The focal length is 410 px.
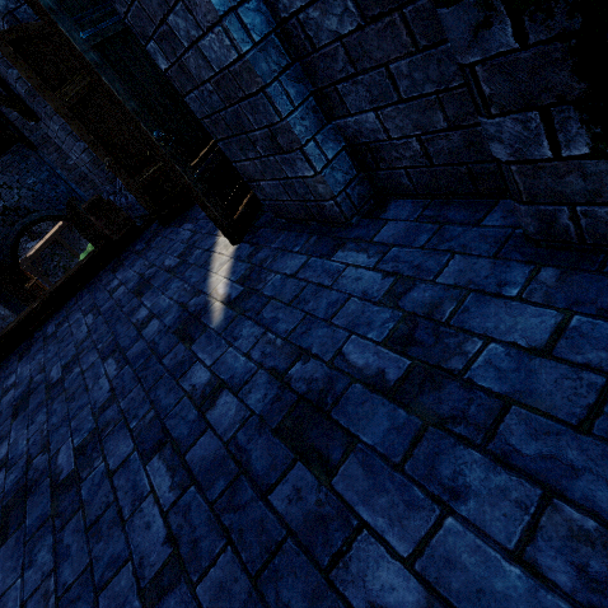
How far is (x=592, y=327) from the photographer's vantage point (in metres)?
1.34

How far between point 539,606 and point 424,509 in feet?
1.06

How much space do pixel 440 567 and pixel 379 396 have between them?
0.57 meters

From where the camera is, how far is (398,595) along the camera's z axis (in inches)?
45.4

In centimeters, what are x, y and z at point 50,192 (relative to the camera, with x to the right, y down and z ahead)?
(-987, -435, 1491)

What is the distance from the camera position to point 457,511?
3.96 feet

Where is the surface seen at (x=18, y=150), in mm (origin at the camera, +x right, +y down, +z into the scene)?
(-10599, -5701, 14029)

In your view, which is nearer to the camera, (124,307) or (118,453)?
(118,453)

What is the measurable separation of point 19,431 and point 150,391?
5.30 ft

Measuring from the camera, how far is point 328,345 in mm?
1952

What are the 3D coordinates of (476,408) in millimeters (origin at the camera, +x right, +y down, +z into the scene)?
(545, 327, 1370)

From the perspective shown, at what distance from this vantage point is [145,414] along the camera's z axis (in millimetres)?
2426

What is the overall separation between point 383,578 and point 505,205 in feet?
5.23

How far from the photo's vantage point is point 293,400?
1.84 m

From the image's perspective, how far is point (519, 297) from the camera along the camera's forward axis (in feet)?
5.12

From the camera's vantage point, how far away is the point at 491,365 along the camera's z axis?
1.44 metres

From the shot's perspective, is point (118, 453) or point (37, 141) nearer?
point (118, 453)

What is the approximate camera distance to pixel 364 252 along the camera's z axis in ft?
7.57

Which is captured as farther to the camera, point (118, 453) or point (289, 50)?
point (118, 453)

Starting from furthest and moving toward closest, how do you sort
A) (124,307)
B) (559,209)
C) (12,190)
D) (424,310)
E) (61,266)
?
(61,266)
(12,190)
(124,307)
(424,310)
(559,209)

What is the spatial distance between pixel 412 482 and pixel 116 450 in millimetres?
1751

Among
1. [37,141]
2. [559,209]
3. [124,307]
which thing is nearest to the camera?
[559,209]

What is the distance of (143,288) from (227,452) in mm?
2698
